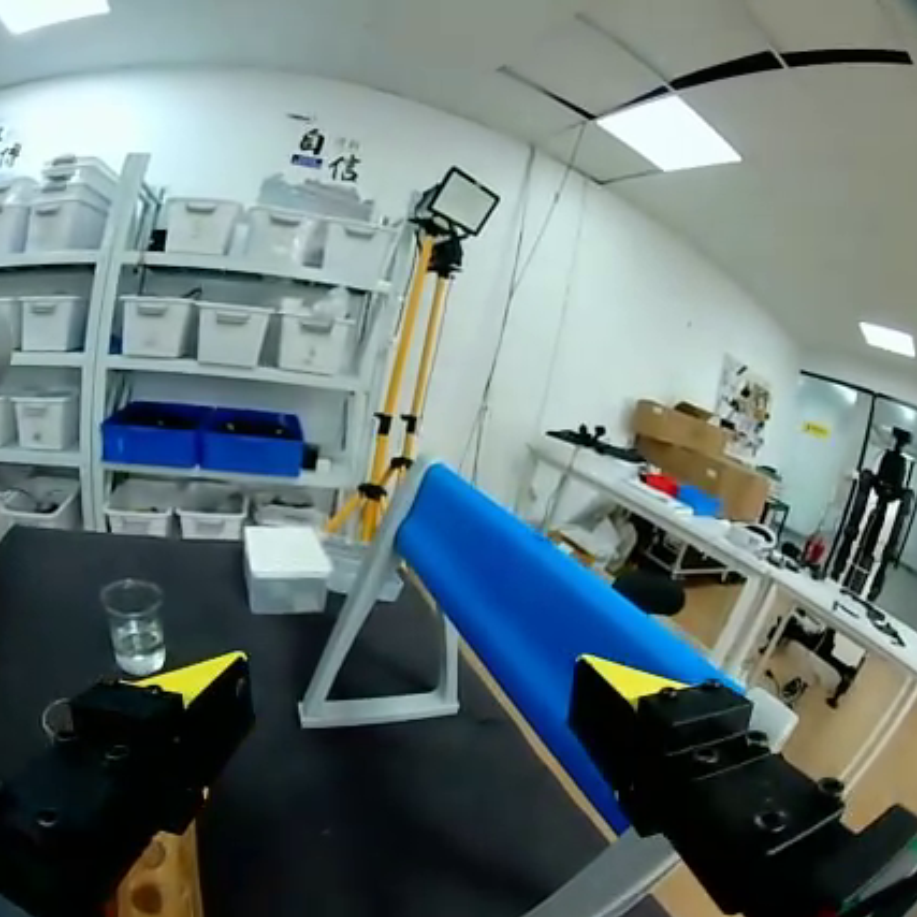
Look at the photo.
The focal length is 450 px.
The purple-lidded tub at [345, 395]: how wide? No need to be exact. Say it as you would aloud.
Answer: not in frame
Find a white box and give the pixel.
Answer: [288, 563]
